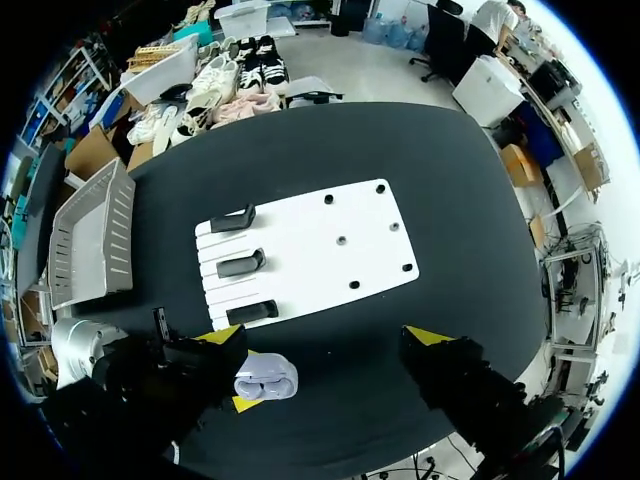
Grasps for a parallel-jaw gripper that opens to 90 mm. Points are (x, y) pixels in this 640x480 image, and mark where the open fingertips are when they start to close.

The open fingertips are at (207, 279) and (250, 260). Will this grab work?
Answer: No

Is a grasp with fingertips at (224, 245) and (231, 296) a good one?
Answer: Yes

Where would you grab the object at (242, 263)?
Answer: [[242, 250], [249, 282]]

